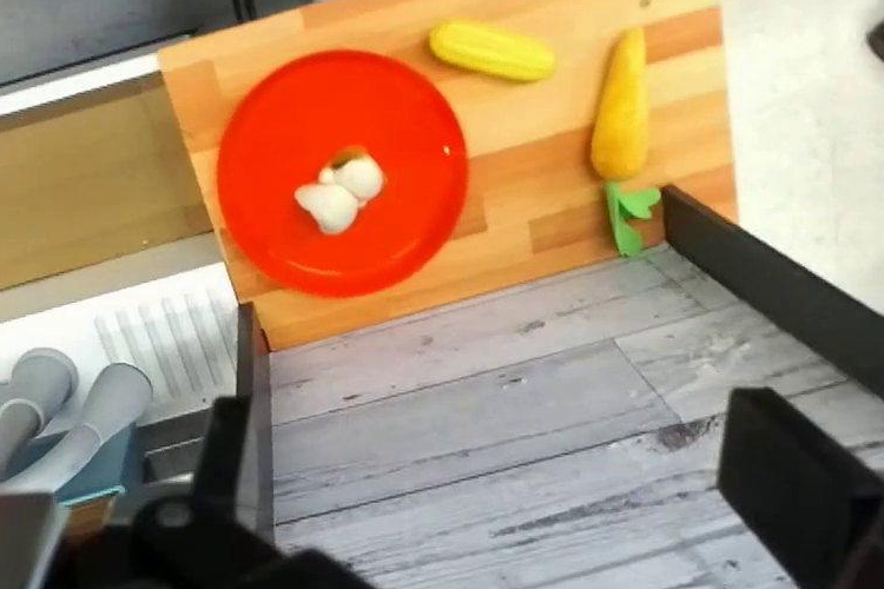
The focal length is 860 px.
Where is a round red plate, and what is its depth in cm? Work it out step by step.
Pixel: (343, 99)
Opposite edges: (218, 173), (467, 173)
Size in pixels = 467 - 218 = 249 px
Physical size: about 17.5 cm
Distance = focal length * physical size / size in pixels = 860 * 17.5 / 249 = 60.4 cm
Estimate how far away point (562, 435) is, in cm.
48.3
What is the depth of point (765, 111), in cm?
123.6
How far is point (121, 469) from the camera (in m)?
0.540
